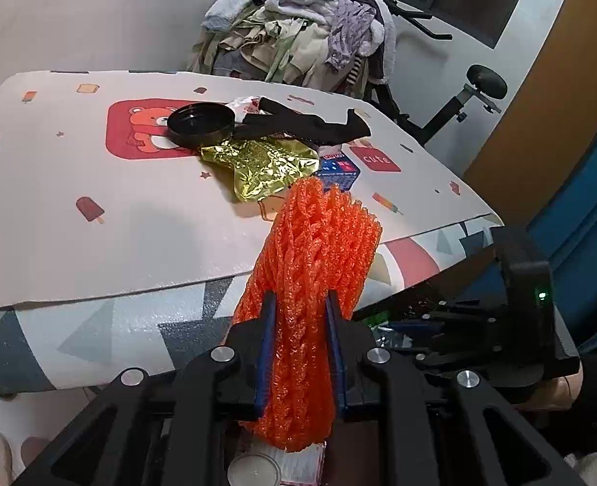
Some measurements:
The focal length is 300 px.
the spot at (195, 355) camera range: 204 mm
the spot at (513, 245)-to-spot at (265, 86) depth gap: 469 mm
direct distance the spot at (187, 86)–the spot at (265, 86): 205 mm
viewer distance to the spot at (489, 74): 936 mm
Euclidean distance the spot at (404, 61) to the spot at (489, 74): 598 mm
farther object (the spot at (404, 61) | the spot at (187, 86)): the spot at (404, 61)
